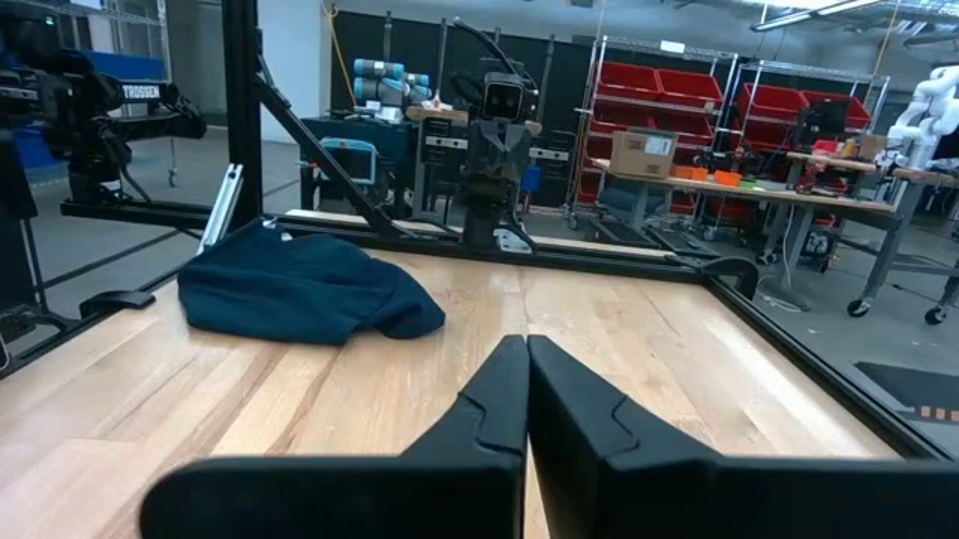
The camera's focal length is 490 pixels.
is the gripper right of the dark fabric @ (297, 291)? yes
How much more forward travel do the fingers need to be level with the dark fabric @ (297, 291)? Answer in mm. approximately 362 millimeters
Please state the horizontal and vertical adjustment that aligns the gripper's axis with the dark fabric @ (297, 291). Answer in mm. 202 millimeters left / 138 millimeters down
